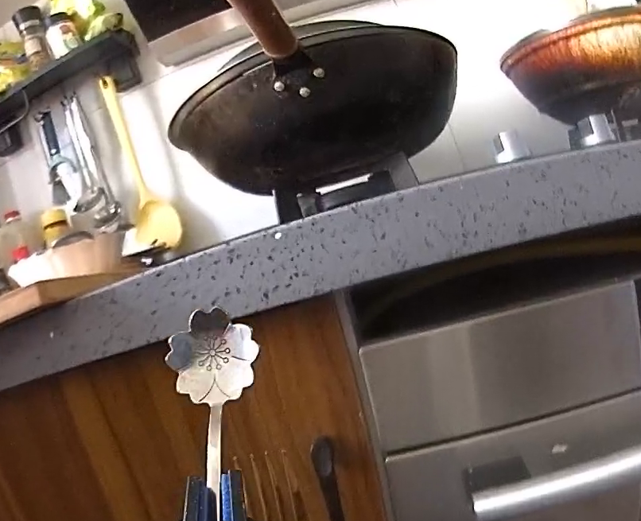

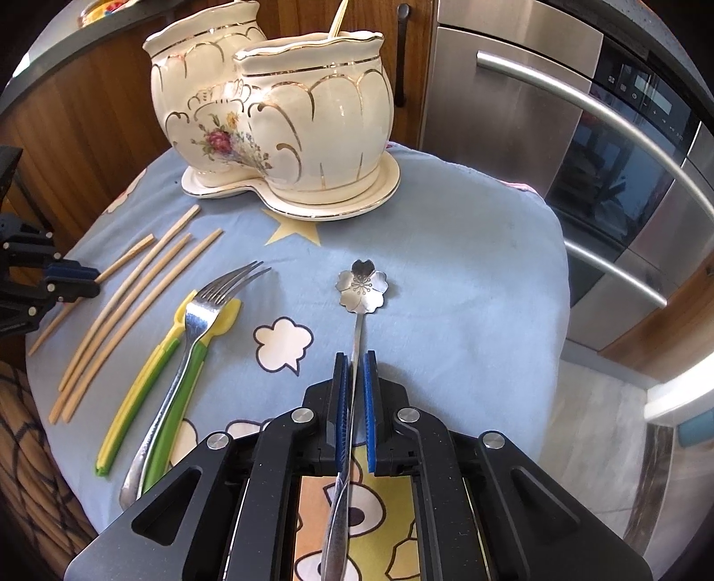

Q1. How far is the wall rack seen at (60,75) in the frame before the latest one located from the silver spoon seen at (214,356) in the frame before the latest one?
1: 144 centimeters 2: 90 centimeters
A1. 2: 90 centimeters

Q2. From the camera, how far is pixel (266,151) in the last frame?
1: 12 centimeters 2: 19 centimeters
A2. 1: 12 centimeters

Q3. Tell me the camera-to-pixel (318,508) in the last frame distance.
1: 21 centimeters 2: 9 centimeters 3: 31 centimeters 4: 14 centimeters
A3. 2: 9 centimeters

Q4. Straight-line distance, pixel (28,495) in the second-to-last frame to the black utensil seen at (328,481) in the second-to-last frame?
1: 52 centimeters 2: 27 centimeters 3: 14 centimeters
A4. 2: 27 centimeters

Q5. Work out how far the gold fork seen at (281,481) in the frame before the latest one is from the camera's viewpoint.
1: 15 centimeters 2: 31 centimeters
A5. 2: 31 centimeters

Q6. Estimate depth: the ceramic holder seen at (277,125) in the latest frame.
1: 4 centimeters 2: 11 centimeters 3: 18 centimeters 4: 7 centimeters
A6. 2: 11 centimeters

